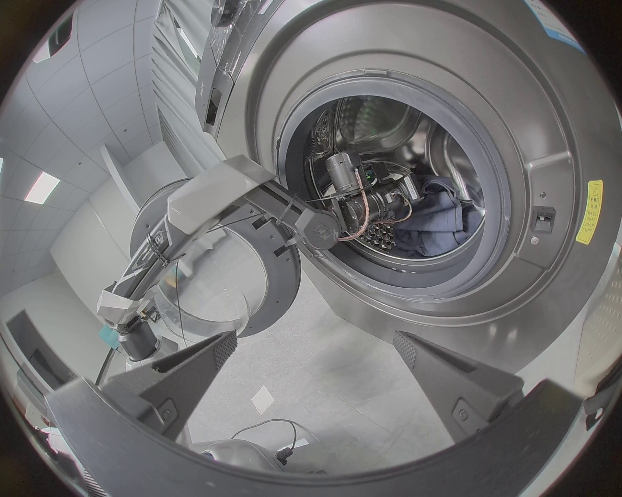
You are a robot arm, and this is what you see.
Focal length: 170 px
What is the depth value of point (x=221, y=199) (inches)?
Roughly 8 in
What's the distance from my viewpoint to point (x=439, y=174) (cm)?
Roughly 32 cm
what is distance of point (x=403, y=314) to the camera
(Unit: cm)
Roughly 29 cm
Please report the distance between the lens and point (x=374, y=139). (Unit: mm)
Roughly 385 mm
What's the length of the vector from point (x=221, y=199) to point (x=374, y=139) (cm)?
Roughly 41 cm
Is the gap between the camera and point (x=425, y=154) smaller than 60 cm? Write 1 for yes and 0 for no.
1
